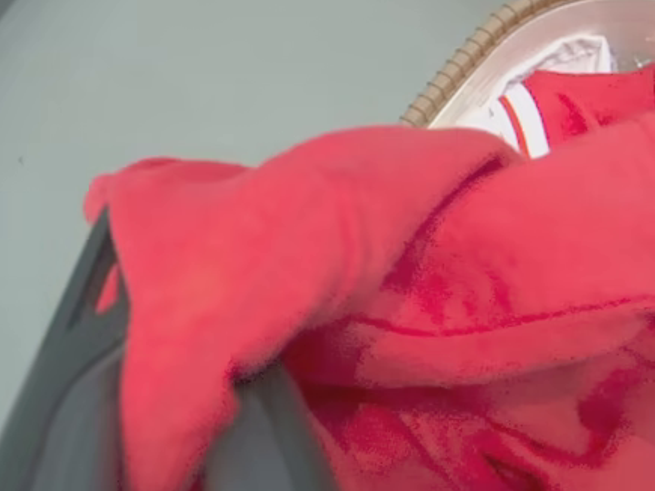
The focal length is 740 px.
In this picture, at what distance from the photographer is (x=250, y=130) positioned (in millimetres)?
506

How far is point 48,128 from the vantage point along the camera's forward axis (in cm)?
53.2

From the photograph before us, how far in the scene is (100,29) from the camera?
21.71 inches

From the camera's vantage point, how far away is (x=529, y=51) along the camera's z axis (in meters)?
0.355

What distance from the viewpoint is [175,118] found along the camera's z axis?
518 mm

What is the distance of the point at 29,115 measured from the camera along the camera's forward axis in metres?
0.538

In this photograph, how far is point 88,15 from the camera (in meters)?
0.557

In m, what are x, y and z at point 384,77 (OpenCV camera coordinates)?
(0.037, -0.112, 0.505)

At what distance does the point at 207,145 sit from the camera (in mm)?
507

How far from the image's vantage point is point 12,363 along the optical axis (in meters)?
0.480
